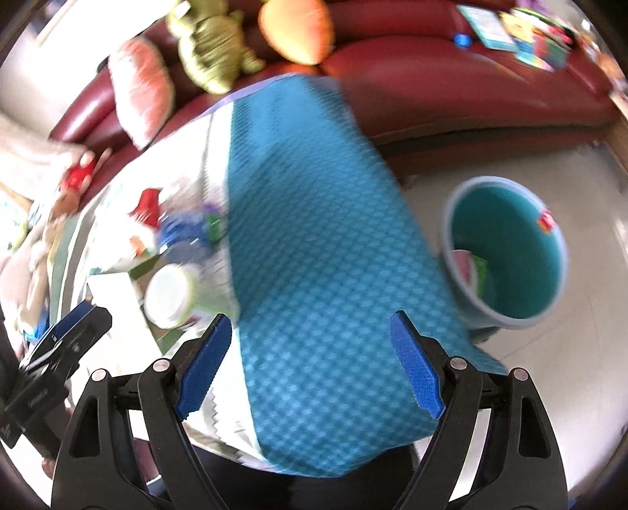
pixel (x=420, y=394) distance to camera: 70 mm.
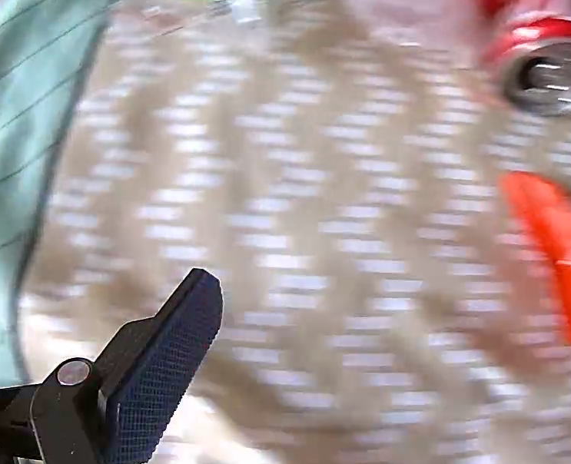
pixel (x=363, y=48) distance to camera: 202 mm.
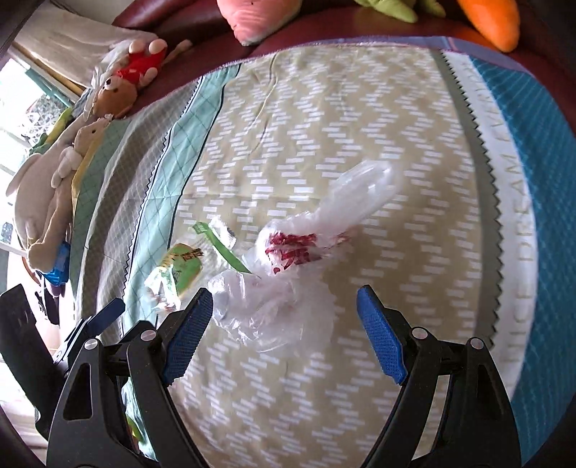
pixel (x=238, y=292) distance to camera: 127 mm.
